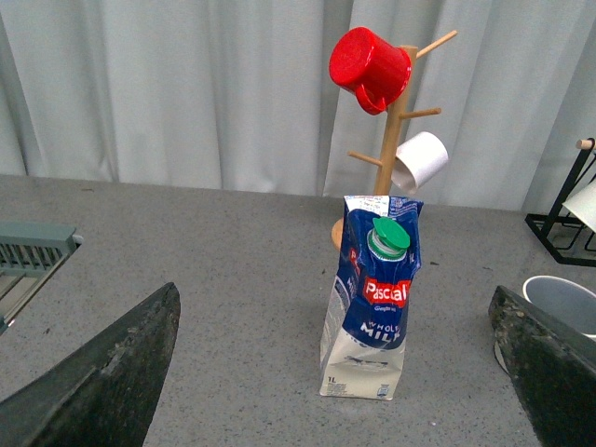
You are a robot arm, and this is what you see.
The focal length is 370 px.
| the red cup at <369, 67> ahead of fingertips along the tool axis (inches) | 14 |
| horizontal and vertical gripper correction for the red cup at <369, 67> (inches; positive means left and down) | [-3, -1] |
